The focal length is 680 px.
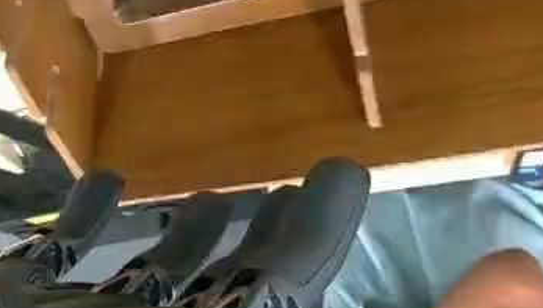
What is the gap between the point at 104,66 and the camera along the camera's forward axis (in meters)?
0.25

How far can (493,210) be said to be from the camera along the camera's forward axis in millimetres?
769

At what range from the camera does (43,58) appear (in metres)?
0.21

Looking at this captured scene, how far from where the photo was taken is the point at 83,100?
235 millimetres

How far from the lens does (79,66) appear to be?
23.5 centimetres

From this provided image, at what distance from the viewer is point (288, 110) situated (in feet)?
0.73

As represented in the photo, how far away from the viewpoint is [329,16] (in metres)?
0.23

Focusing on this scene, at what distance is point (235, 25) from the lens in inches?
9.52

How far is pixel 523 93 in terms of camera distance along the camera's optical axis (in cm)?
20.6

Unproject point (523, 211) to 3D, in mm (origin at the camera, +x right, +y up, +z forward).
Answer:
(280, -65, 786)
